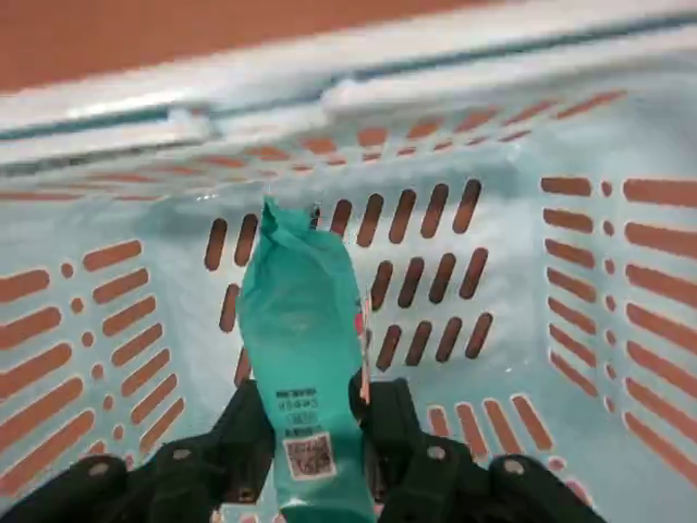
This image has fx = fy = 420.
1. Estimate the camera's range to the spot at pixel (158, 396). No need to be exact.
0.28 m
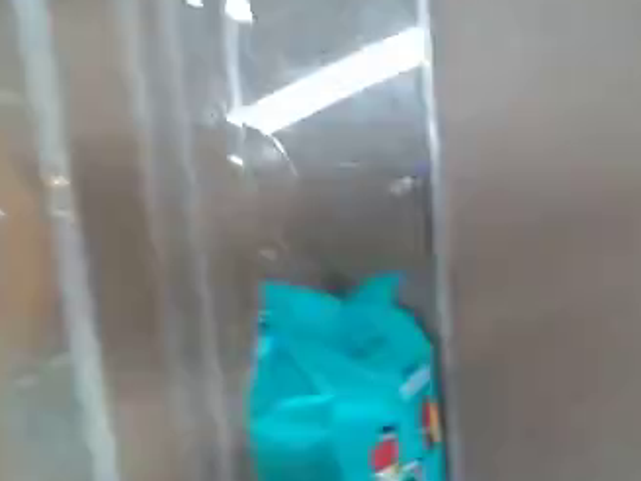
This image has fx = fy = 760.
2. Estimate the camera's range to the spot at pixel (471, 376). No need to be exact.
0.23 m
